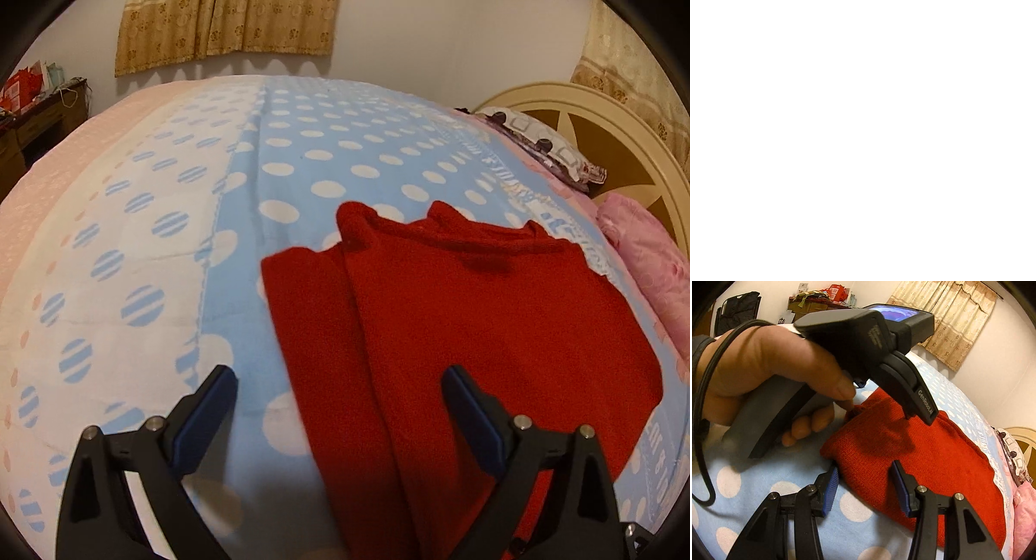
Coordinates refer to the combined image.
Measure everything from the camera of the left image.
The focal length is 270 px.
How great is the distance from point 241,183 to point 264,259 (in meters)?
0.103

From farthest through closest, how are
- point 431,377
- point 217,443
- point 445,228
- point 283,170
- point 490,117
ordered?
1. point 490,117
2. point 283,170
3. point 445,228
4. point 431,377
5. point 217,443

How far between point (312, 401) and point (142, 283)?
123 mm

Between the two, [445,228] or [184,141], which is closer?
[445,228]

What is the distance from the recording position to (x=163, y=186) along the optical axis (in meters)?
0.188

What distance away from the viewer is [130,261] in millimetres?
137

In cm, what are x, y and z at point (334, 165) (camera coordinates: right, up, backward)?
(-0.3, 13.2, -24.9)

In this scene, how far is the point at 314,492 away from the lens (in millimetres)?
84

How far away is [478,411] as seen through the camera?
76mm

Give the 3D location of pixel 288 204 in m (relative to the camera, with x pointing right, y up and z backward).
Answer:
(-0.038, 0.068, -0.193)

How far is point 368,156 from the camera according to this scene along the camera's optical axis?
280mm

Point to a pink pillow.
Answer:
(647, 267)

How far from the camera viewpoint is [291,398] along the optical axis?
0.350 ft

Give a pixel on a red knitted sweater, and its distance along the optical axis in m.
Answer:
(453,311), 0.141 m

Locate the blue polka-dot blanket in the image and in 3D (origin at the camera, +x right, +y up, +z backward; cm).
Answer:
(311, 142), at (-3.1, 18.2, -27.9)

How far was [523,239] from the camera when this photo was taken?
197 mm

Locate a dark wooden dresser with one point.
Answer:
[39,116]

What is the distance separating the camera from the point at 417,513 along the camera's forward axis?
77 mm

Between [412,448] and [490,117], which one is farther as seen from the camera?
[490,117]

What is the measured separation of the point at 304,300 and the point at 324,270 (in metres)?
0.022

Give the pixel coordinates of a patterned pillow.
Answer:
[544, 142]

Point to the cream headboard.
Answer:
(604, 125)

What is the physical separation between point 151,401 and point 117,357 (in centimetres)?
3.5
